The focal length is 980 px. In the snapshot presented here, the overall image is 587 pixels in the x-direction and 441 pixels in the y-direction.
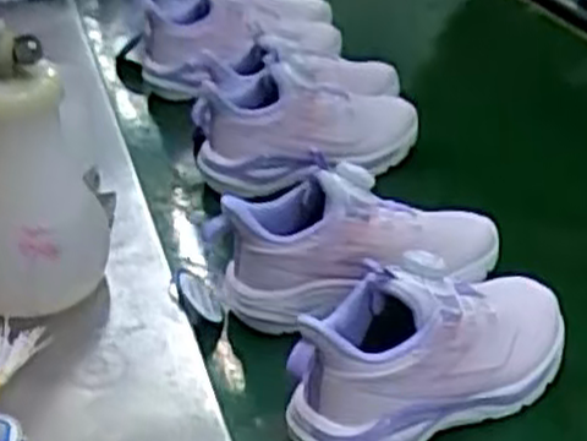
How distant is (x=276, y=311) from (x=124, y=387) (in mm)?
122

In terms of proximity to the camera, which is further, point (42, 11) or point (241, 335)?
point (42, 11)

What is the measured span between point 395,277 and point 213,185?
0.30 m

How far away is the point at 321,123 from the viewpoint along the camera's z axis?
792 millimetres

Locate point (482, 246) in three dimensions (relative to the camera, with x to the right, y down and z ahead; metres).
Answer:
(0.131, 0.018, 0.680)

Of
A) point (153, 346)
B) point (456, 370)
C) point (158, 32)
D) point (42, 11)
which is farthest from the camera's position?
point (42, 11)

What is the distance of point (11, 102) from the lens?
0.58m

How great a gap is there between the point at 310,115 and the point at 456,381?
29.4cm

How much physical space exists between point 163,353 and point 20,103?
0.18 m

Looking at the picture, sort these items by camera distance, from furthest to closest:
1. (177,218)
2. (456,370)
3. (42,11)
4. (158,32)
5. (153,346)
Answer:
1. (42,11)
2. (158,32)
3. (177,218)
4. (153,346)
5. (456,370)

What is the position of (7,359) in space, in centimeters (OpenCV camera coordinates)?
(-15.9, 7.7, 54.0)

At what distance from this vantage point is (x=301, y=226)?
2.059 feet

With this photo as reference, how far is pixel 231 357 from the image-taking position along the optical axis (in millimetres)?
654

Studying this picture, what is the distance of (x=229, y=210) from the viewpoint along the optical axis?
64.2 cm

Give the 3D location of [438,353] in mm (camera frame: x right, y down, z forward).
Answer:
(82, 75, 554)

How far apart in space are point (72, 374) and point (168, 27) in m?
0.43

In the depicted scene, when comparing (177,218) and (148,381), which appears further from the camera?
(177,218)

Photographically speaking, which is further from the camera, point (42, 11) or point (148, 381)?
point (42, 11)

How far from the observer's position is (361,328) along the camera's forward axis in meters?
0.59

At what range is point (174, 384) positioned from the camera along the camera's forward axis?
606 millimetres

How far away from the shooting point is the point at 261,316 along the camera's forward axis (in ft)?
2.21

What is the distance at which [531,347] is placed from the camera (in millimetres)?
602

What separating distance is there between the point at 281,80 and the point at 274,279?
193mm
